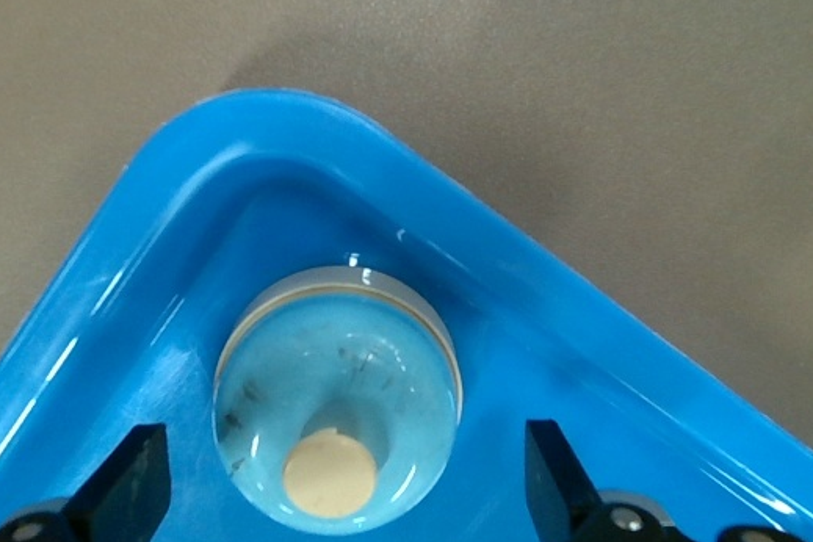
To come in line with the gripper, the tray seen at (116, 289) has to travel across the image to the right.
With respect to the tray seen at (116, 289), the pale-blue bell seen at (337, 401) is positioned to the right in the frame.
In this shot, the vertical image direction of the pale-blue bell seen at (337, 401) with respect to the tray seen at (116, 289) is down.
